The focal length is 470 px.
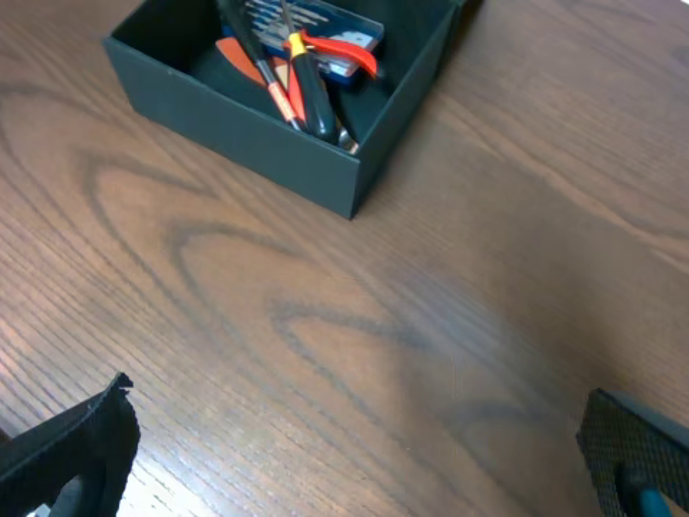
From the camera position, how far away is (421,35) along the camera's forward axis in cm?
40.3

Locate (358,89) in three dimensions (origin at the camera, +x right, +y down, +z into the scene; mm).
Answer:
(13, -151, 415)

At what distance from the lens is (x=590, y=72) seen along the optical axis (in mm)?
461

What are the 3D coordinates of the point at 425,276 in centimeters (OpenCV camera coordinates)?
(6.1, 1.3, 35.0)

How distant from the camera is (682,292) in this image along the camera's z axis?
0.36m

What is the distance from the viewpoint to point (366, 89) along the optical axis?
16.39 inches

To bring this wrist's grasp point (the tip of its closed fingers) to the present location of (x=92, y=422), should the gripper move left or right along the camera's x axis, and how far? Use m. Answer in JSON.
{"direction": "left", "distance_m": 0.046}

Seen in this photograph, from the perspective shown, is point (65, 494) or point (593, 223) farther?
point (593, 223)

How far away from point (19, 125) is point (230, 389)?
10.83 inches

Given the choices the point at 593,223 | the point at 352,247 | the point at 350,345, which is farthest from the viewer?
the point at 593,223

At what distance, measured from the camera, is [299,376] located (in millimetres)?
312

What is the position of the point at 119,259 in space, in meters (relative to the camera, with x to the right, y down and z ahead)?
(-0.160, 0.001, 0.335)

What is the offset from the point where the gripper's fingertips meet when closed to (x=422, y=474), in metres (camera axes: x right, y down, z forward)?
(0.048, 0.102, 0.198)

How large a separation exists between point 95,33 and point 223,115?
0.651 ft

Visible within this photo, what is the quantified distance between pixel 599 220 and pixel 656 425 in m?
0.36

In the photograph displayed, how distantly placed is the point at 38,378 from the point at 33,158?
0.17 metres

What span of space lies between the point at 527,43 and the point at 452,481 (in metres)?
0.42

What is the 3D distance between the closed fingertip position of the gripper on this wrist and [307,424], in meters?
0.22

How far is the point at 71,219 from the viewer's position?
0.34 meters

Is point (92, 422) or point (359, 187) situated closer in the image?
point (92, 422)

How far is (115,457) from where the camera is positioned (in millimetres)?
90

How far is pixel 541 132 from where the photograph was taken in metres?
0.42

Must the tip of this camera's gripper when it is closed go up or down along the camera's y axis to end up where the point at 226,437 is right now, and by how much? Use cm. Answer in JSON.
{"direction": "down", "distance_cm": 7.7}

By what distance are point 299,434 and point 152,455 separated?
0.292ft

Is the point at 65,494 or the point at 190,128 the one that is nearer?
the point at 65,494

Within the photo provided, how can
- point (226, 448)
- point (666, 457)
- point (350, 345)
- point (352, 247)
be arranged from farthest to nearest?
point (352, 247) → point (350, 345) → point (226, 448) → point (666, 457)

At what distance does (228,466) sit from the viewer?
0.29 metres
